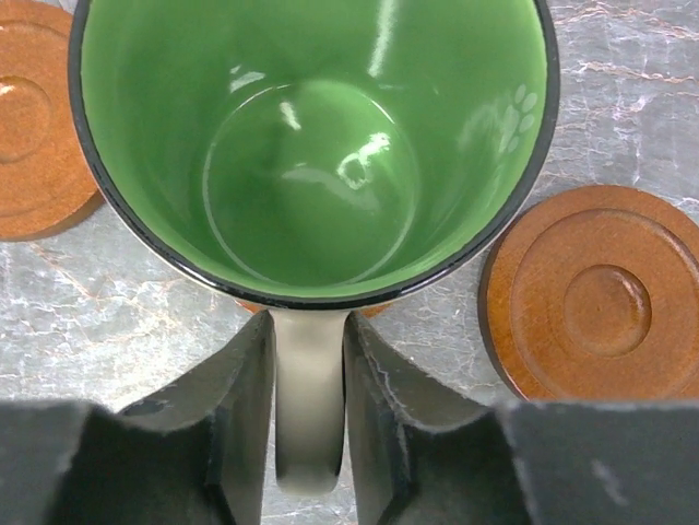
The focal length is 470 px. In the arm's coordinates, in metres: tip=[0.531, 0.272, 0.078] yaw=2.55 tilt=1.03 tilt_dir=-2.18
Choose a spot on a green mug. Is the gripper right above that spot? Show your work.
Green mug: pixel (316, 136)
Where the gripper would land: (307, 317)
Error right in the picture: about 0.003 m
Error up in the picture: about 0.064 m
Picture right, in the arm's axes = (cos(yaw), sin(yaw)) = (cos(2.55), sin(2.55)) = (-0.830, 0.558)
Picture up, in the arm's axes = (-sin(yaw), cos(yaw)) = (-0.558, -0.830)
Move = error right * picture right + error up * picture up = 0.003 * (-0.830, 0.558) + 0.064 * (-0.558, -0.830) = (-0.038, -0.051) m
New position = tip + move = (0.531, 0.272) + (-0.038, -0.051) = (0.493, 0.221) m
Distance to move = sqrt((-0.038)^2 + (-0.051)^2) = 0.064 m
Lined up (within 0.02 m)? 0.064 >= 0.02, so no
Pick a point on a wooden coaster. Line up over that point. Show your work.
Wooden coaster: pixel (608, 308)
Where the gripper would land: (307, 317)
Error right in the picture: about 0.135 m
Error up in the picture: about 0.005 m
Picture right, in the arm's axes = (cos(yaw), sin(yaw)) = (cos(2.55), sin(2.55)) = (-0.830, 0.558)
Picture up, in the arm's axes = (-sin(yaw), cos(yaw)) = (-0.558, -0.830)
Move = error right * picture right + error up * picture up = 0.135 * (-0.830, 0.558) + 0.005 * (-0.558, -0.830) = (-0.115, 0.071) m
New position = tip + move = (0.531, 0.272) + (-0.115, 0.071) = (0.416, 0.343) m
Distance to move = sqrt((-0.115)^2 + 0.071^2) = 0.135 m
Already lined up (within 0.02 m)? 0.135 >= 0.02, so no
